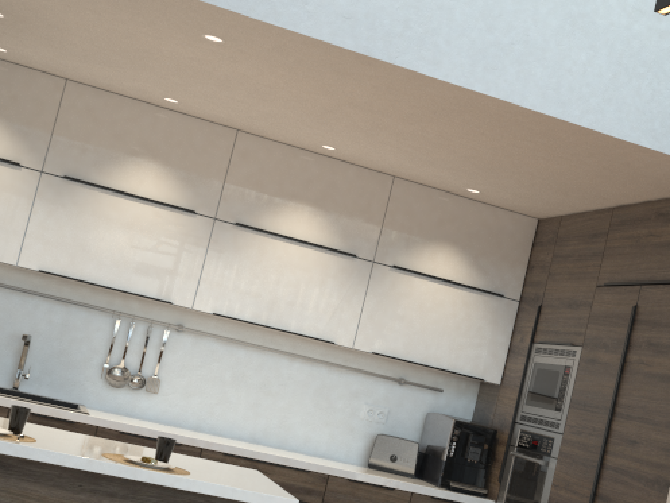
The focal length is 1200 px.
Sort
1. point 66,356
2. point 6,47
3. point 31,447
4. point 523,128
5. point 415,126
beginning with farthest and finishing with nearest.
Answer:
point 66,356 → point 6,47 → point 415,126 → point 523,128 → point 31,447

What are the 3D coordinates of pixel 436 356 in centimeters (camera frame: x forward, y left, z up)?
(640, -54, -57)

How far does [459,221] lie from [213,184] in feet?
4.37

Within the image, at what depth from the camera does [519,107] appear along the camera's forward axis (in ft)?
14.3

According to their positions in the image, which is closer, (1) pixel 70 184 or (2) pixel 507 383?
(1) pixel 70 184

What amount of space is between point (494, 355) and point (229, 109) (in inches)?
77.8

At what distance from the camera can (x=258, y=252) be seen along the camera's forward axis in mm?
6199

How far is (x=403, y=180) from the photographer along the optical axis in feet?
21.0

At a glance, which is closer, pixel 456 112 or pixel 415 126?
pixel 456 112

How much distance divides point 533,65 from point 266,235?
87.6 inches

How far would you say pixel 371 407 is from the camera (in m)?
6.63

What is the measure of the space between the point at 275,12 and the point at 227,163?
6.91 feet

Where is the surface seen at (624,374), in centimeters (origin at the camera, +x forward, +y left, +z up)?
(516, -127, -54)

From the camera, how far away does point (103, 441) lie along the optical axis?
4586mm

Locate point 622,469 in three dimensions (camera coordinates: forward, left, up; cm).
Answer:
(496, -122, -93)

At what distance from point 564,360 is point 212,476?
2228mm

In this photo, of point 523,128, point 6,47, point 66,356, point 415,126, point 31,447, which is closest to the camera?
point 31,447

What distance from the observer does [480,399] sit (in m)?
6.72

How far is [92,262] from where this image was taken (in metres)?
6.00

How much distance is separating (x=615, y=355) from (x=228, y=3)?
2392 millimetres

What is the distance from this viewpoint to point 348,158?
20.4 ft

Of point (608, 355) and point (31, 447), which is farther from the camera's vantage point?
point (608, 355)

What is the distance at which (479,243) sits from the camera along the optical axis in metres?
6.49
